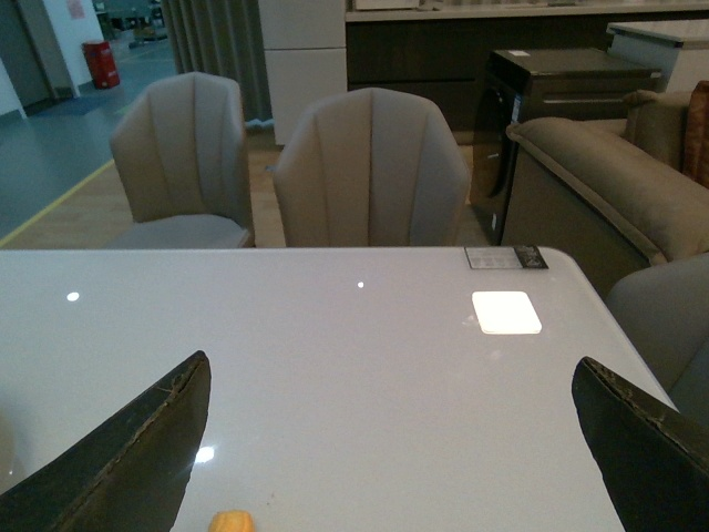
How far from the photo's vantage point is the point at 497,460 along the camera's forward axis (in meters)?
0.47

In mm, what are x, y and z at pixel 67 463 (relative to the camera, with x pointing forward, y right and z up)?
(66, -43, -29)

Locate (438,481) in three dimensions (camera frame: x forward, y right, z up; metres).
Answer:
(0.447, 0.085, -0.214)

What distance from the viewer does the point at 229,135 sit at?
116.0 centimetres

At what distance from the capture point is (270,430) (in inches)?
19.73

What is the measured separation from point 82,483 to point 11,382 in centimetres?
65.3

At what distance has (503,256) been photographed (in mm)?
837

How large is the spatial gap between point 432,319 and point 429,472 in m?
0.26

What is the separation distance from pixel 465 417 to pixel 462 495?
3.87 inches

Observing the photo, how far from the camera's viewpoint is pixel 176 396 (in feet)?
0.27

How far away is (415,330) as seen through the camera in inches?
25.54

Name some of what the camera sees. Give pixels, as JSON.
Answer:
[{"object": "corn", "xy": [230, 521]}]

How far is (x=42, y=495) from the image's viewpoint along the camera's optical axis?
6.1 centimetres

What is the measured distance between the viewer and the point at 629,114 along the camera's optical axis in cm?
148.2

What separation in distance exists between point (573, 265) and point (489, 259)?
0.15 meters

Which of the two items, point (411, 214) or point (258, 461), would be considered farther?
point (411, 214)

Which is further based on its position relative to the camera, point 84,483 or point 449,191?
point 449,191

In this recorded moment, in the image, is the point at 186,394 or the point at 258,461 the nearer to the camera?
the point at 186,394
